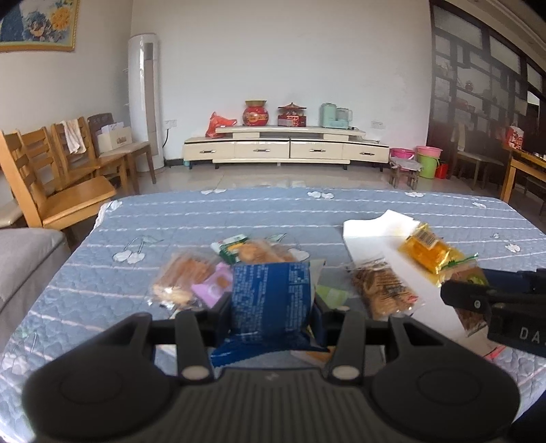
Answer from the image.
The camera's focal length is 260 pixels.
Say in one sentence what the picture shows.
A robot gripper is holding a packet over a surface strewn with colourful packets in a furnished room.
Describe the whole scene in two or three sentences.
A black gripper holds a shiny blue packet above a blue-grey surface scattered with other colourful packets, some of them in a white container on the right. Behind them stands a long, low cream cabinet with several objects on top. Wooden chairs stand on the left, and there are windows on the right.
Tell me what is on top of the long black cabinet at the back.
The cabinet is cream, with several colourful objects on it.
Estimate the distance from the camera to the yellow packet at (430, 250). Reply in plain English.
It's roughly 339 millimeters from the lens.
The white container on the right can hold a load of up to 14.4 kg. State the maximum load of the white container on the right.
14.4 kg
